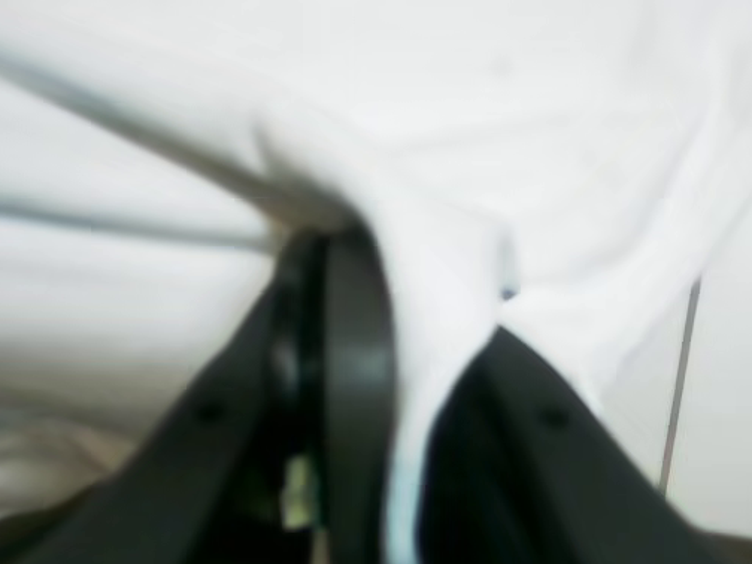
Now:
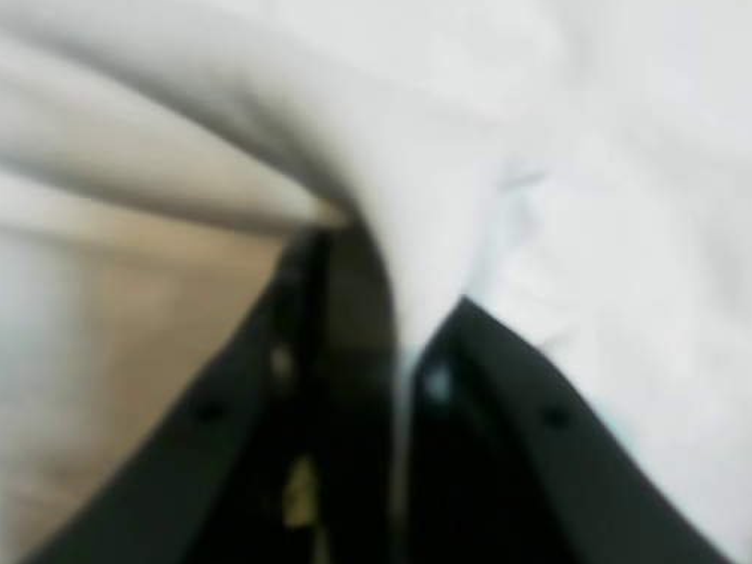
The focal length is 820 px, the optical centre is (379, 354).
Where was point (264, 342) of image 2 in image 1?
on the gripper
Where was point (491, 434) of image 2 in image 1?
on the gripper
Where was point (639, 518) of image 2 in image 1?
on the gripper
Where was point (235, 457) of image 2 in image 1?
on the gripper
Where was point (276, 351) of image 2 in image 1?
on the gripper
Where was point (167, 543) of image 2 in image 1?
on the gripper
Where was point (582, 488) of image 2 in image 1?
on the gripper
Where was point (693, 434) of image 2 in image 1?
out of view
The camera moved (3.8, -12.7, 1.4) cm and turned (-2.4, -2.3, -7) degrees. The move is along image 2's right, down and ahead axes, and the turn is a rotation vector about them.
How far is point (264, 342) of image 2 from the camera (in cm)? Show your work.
In image 1: it moves with the camera, so can't triangulate
Depth ≈ 9.6 cm
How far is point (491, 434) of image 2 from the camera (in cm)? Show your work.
In image 1: it moves with the camera, so can't triangulate
Depth ≈ 8.5 cm
